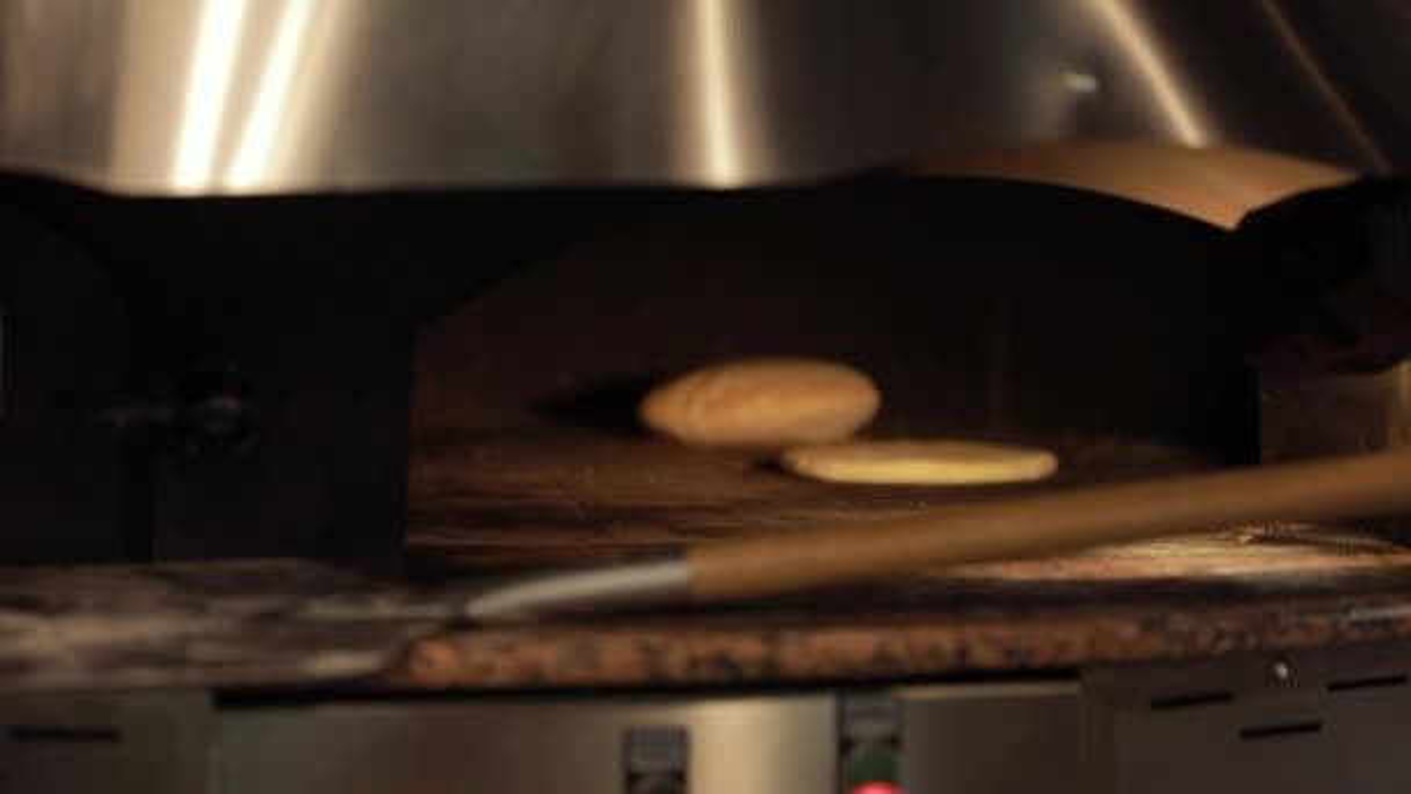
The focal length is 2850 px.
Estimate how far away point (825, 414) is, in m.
2.130
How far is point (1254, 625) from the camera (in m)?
1.610
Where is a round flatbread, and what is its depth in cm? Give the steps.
Location: (920, 463)
Edge pixels: (780, 460), (1057, 465)
Apparent span = √((1057 − 780)² + (465 − 460)²) = 277 px
Physical span ≈ 19.5 cm
Depth = focal length × physical span ÷ apparent span = 2850 × 19.5 ÷ 277 = 200.6 cm
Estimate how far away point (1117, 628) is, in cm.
158.1
